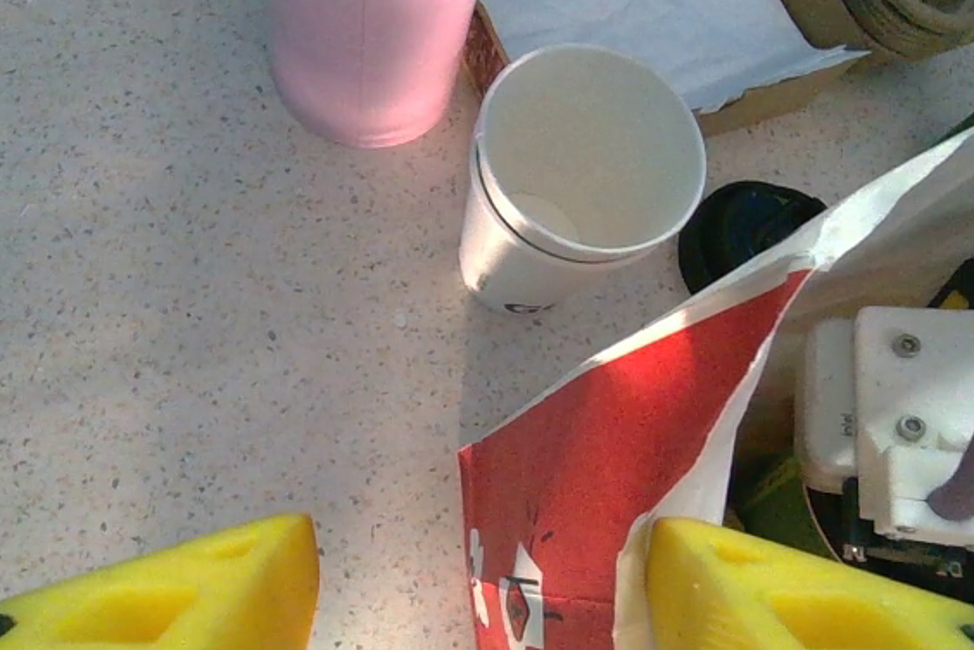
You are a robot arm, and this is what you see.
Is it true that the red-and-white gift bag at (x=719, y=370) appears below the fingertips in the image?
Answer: No
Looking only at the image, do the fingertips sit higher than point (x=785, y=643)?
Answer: Yes
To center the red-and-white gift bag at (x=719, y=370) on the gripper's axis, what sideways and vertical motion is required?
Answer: 0.03 m to the right, 0.02 m up
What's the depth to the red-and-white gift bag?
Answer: Roughly 0.09 m
